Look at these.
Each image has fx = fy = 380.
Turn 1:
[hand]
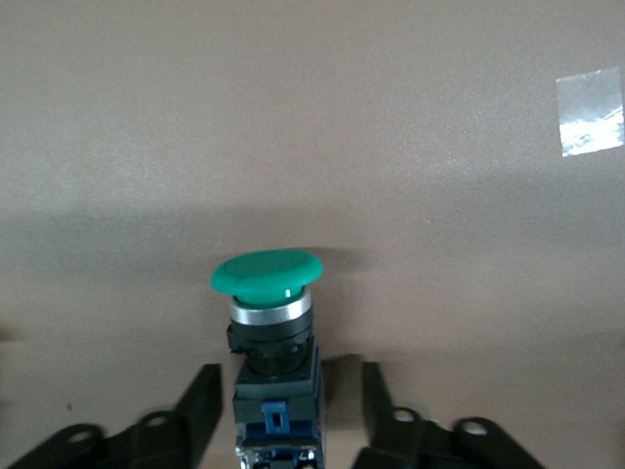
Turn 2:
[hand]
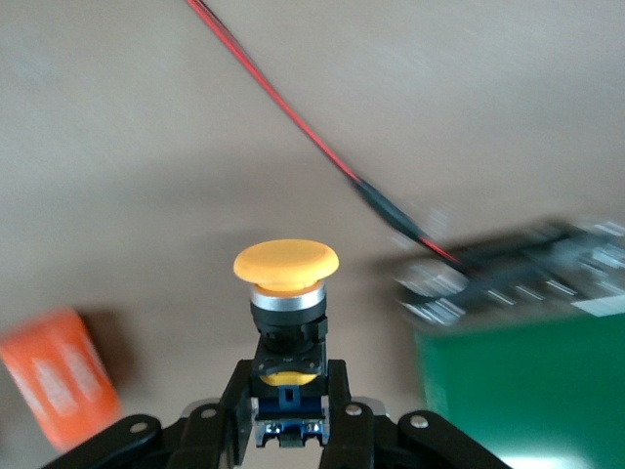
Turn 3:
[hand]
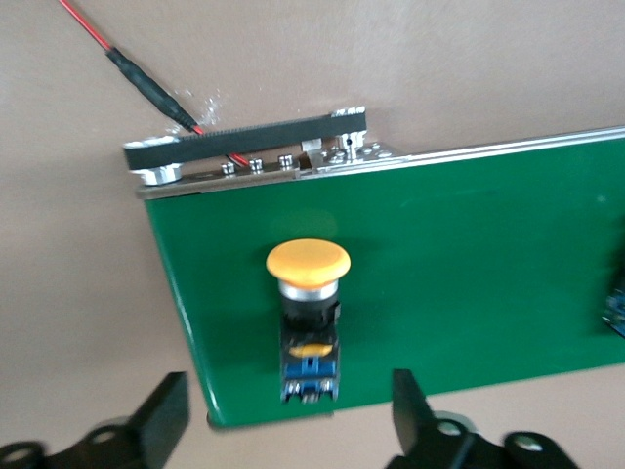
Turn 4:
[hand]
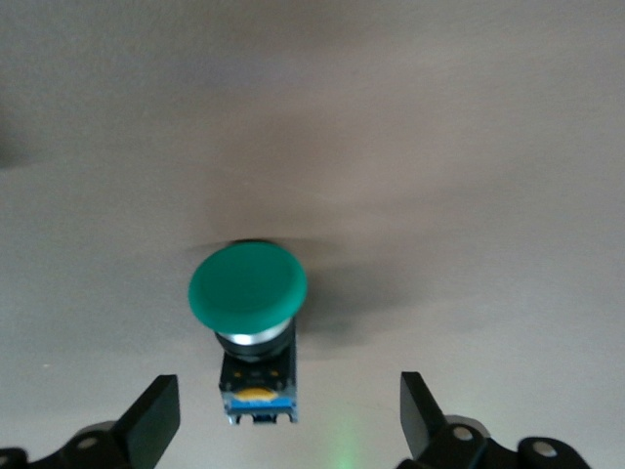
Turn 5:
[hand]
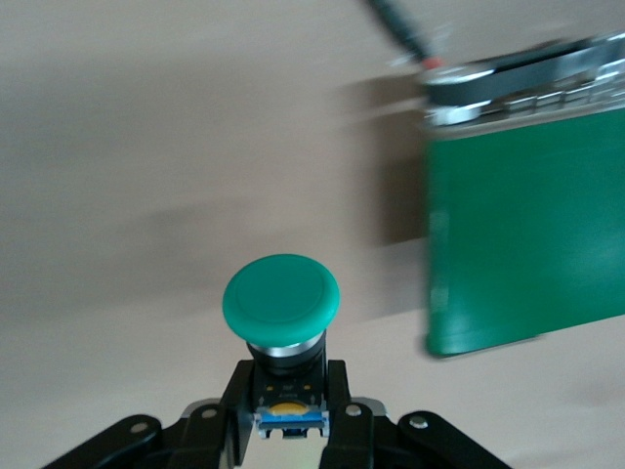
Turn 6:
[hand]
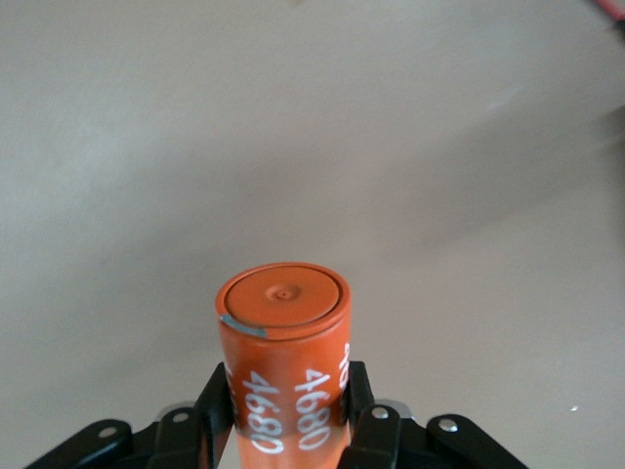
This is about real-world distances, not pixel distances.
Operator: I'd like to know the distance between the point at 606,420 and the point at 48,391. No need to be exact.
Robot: about 54 cm
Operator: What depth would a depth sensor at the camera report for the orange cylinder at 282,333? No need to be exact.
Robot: about 11 cm
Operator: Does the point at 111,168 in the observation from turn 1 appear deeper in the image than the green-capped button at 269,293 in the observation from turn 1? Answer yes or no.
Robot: yes
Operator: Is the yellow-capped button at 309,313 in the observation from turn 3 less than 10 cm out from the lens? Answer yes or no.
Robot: no
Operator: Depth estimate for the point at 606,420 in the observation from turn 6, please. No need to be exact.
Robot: about 37 cm
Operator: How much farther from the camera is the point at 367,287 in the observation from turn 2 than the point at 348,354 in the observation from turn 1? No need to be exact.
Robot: 9 cm
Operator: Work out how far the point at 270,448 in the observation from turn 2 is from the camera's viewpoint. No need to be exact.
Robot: about 31 cm
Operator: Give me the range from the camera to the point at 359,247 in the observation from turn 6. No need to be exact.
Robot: about 30 cm
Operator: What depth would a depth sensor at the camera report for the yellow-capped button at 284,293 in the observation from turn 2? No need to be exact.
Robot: about 14 cm
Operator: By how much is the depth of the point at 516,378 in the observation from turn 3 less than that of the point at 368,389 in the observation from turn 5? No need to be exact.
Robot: 13 cm
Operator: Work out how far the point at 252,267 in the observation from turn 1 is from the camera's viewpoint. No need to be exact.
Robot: about 14 cm
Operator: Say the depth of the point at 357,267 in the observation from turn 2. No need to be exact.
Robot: about 25 cm
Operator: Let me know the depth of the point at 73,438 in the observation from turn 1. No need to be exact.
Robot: about 10 cm
